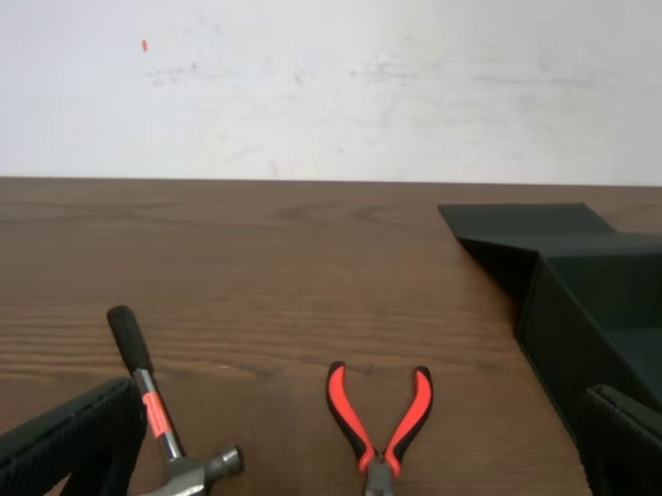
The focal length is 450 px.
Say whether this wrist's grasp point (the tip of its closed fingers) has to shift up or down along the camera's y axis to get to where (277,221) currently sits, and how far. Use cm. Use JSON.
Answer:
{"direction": "up", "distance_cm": 6.5}

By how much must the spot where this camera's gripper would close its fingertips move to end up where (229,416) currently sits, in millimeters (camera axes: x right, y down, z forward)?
(-71, 75, 197)

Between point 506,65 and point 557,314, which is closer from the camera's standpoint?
point 557,314

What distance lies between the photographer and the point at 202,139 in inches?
23.34

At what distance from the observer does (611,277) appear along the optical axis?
33.1 cm

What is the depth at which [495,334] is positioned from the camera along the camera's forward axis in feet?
1.169

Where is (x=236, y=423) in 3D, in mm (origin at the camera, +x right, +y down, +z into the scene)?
(-59, 111, 288)

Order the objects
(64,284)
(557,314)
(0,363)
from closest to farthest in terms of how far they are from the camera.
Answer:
(557,314) → (0,363) → (64,284)

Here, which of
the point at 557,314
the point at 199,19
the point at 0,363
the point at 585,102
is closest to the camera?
the point at 557,314

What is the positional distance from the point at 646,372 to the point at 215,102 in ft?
1.744

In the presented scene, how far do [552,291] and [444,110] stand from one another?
33.7 centimetres

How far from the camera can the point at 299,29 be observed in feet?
1.715

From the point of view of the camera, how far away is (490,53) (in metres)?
0.531

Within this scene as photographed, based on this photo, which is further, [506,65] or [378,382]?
[506,65]

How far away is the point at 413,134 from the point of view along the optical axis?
587 millimetres

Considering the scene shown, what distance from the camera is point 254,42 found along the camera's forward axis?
53.0 centimetres

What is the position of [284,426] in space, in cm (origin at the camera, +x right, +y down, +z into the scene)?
(-2.9, 11.3, 28.5)

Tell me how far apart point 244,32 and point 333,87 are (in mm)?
118

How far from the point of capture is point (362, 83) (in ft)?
1.815

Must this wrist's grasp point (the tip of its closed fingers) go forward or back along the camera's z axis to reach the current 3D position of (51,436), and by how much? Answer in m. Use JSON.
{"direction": "back", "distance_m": 0.023}

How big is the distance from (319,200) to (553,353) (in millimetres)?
344

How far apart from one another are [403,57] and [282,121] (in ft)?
0.560

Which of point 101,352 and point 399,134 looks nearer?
point 101,352

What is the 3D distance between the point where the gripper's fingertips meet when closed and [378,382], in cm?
23.0

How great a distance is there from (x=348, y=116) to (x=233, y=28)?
6.56 inches

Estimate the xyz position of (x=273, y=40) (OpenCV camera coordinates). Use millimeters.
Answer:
(-66, -243, 530)

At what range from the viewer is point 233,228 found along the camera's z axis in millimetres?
507
